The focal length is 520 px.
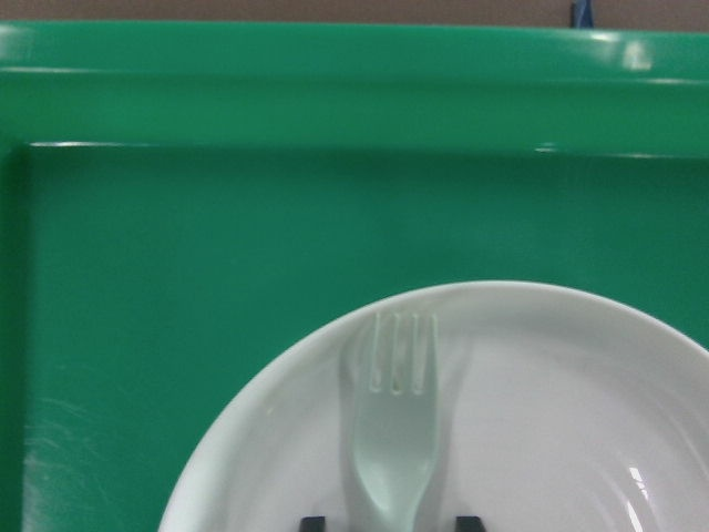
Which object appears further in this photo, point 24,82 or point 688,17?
point 688,17

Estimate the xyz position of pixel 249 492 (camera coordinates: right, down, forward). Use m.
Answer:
(-0.030, 0.065, 0.149)

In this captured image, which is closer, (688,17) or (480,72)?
(480,72)

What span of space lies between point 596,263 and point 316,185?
0.293 feet

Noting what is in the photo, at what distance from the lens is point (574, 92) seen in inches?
5.17

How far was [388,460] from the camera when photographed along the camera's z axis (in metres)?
0.150

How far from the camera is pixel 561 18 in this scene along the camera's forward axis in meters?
0.161

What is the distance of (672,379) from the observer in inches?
5.73

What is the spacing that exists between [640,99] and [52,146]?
0.169m

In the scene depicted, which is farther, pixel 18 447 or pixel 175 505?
pixel 18 447

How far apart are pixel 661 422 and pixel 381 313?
3.57 inches

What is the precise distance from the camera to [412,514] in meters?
0.148

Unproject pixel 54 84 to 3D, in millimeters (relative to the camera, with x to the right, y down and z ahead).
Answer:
(-77, -47, 131)

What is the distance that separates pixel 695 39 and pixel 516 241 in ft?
0.221

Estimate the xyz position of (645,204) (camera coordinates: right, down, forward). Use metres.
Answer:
(0.089, -0.020, 0.158)

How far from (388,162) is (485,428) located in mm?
85

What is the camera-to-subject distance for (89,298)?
15.7cm

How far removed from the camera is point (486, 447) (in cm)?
15.2

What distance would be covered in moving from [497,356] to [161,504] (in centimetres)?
11.1

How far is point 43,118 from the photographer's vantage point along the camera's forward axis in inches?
5.70

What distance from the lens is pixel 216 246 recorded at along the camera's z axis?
158 millimetres
